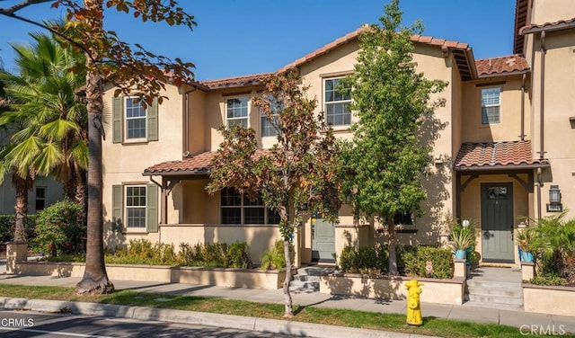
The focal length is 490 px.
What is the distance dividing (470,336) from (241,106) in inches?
455

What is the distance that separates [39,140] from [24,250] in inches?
151

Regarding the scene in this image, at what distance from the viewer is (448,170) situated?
45.0 ft

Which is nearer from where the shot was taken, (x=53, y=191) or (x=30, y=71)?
(x=30, y=71)

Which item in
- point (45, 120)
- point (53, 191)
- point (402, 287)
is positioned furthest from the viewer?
point (53, 191)

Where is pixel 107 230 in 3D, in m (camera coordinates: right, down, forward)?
(-6.62, 2.26, 17.89)

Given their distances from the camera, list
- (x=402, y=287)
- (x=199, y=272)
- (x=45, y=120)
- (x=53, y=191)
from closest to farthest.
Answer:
(x=402, y=287)
(x=199, y=272)
(x=45, y=120)
(x=53, y=191)

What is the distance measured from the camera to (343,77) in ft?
49.5

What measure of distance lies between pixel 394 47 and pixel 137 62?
849 cm

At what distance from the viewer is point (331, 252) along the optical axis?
1566 cm

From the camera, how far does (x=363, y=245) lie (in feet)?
44.9

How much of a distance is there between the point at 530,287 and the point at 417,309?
3176mm

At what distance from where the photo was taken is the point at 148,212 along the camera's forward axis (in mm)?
17078

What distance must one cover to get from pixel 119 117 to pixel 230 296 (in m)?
8.95

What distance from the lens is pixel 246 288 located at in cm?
1357

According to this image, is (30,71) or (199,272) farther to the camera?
(30,71)

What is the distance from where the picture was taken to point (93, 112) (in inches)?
505

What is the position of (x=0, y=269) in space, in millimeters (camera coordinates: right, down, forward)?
(-10469, 3653, 17750)

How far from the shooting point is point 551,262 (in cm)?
1119

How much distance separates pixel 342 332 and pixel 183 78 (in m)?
5.85

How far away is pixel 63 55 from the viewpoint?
1717 centimetres

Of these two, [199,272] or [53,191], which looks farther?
[53,191]

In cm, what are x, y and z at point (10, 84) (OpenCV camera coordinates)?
(-1002, -304, 1759)
